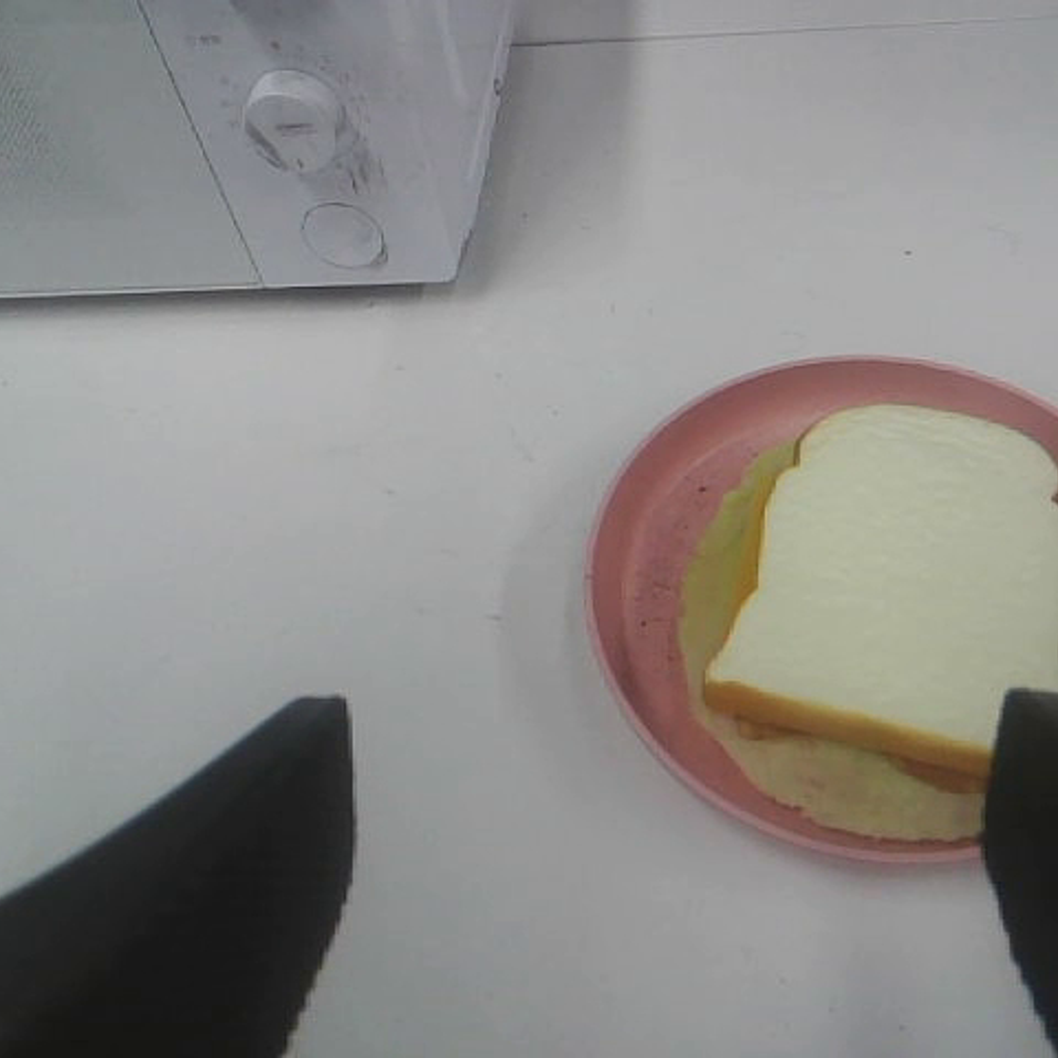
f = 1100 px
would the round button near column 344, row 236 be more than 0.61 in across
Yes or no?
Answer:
Yes
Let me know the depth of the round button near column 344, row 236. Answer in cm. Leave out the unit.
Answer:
50.2
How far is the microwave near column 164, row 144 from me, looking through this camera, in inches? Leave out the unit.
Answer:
18.4
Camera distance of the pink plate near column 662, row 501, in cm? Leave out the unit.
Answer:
43.3
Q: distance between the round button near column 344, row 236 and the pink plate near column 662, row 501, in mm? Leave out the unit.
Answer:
200
